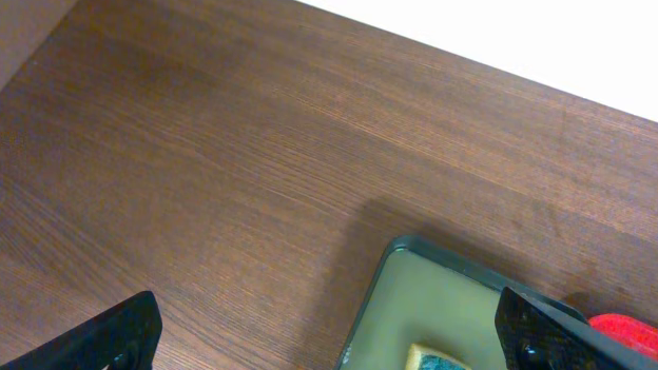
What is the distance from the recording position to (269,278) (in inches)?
13.37

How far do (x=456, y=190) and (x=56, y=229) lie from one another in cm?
42.7

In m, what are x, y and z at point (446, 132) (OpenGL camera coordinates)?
(0.135, 0.060, -0.392)

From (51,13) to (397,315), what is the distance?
0.562m

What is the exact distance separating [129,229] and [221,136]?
0.139 meters

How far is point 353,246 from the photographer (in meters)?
0.349

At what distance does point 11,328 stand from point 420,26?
0.535 metres

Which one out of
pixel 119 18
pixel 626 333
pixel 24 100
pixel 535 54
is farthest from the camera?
pixel 119 18

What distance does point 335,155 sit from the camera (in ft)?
1.257

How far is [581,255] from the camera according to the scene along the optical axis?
344 mm

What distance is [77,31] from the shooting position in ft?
1.464

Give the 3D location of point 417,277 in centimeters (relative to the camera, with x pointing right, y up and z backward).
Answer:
(8.6, -9.1, -33.4)

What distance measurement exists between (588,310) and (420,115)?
260mm

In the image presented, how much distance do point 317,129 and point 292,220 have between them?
0.111 metres

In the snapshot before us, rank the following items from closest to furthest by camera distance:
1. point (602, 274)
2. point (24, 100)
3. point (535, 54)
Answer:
1. point (602, 274)
2. point (535, 54)
3. point (24, 100)

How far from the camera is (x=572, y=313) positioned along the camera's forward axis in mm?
293

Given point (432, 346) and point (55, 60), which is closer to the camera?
point (432, 346)

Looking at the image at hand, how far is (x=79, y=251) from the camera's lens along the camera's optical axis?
350 millimetres

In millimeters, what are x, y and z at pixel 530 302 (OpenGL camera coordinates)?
(48, -28, -81)

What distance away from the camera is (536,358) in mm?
80

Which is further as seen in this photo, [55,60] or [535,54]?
[55,60]

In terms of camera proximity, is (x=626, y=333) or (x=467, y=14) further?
(x=467, y=14)

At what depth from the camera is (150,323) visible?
91mm
